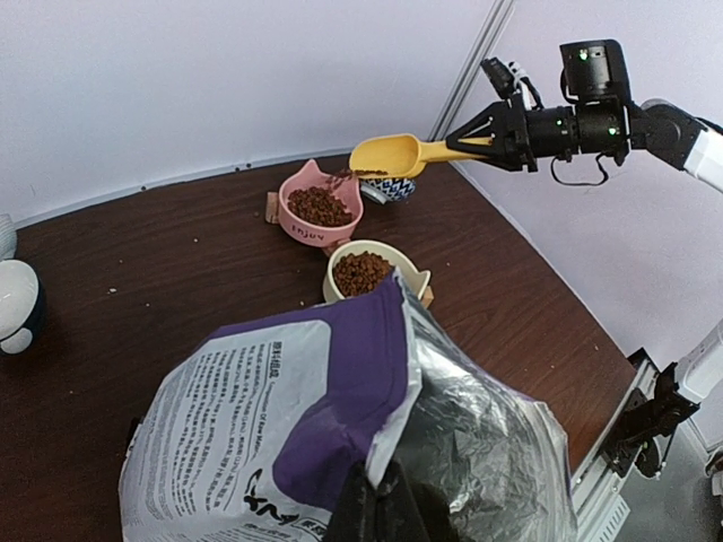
depth of point x=84, y=312
No need to be exact.
37 cm.
Measure point x=84, y=312 to point x=76, y=140, straight line. No need to be exact.
25 cm.
I need to know which of point x=76, y=140 and point x=469, y=248 is farther from the camera.
Point x=469, y=248.
Estimate the camera's range to point x=512, y=32. No need to be exact.
67 cm.
